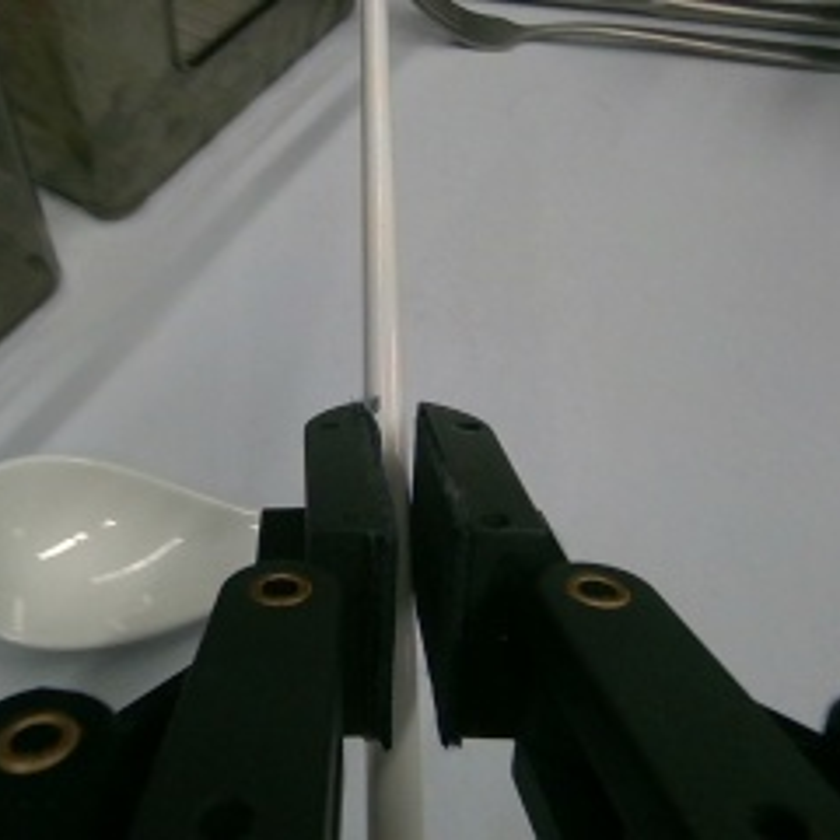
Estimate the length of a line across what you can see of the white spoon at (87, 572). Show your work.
True span ≈ 4.2 cm
Opposite edges: (75, 650), (106, 463)
Apparent span = sqrt((106 - 75)^2 + (650 - 463)^2) = 190 px
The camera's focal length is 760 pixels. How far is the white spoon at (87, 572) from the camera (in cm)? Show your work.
Depth = focal length * true span / apparent span = 760 * 4.2 / 190 = 16.8 cm
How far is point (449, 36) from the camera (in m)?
0.29
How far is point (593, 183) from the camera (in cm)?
25.4
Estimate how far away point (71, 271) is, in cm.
22.2
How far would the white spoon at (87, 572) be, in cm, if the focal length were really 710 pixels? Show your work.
Depth = focal length * true span / apparent span = 710 * 4.2 / 190 = 15.7 cm
